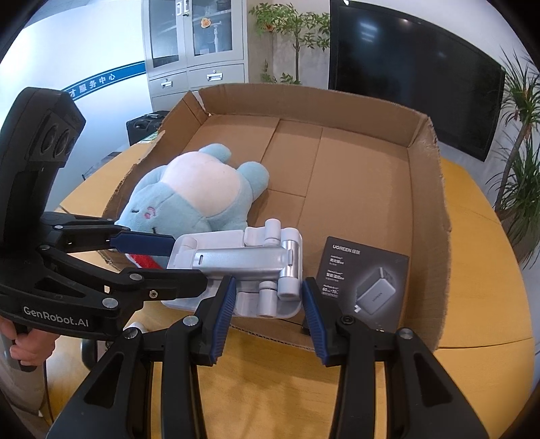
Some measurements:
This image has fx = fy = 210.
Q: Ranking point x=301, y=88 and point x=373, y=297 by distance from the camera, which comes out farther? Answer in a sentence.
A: The more distant is point x=301, y=88.
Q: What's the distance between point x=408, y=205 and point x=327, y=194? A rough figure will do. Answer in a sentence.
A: It comes to 13 cm.
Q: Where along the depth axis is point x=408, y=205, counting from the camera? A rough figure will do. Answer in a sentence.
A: It's roughly 26 cm from the lens.
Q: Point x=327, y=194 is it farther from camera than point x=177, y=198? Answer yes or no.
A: Yes.
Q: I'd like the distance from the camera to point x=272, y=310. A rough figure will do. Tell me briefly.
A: Depth: 11 cm.
